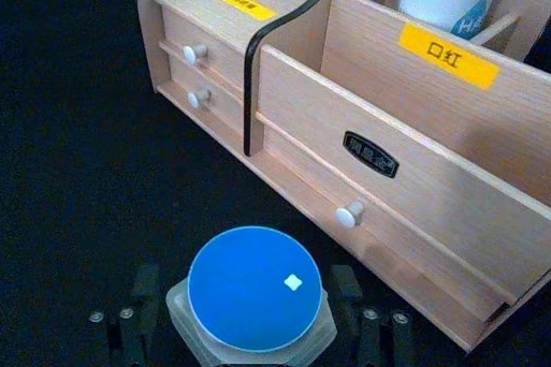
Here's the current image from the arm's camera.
**camera to the light wooden tiered storage box distance pls**
~0.160 m

**The round blue lid: how wide?**
~0.052 m

**How far is the round blue lid from where the picture was taken?**
~0.168 m

